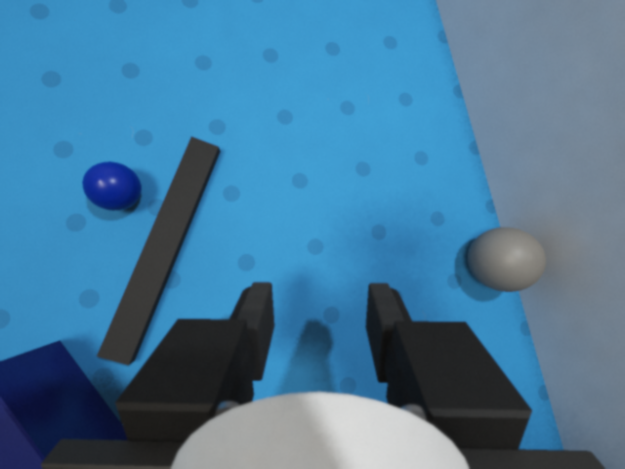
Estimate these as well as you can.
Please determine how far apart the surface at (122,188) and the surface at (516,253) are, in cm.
22.9 centimeters

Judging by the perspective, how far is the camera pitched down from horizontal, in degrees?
79 deg

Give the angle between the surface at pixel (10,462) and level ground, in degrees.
0 deg

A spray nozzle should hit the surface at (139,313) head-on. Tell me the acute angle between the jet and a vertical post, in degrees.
0 deg

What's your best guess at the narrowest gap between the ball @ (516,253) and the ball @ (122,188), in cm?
21.2 centimeters

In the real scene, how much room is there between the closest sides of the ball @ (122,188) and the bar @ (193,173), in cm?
1.3 centimeters

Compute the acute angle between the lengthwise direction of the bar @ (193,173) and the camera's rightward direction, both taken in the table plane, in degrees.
71 deg

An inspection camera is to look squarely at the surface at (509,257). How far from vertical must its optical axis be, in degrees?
36 deg

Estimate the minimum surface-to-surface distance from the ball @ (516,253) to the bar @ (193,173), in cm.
18.0 centimeters

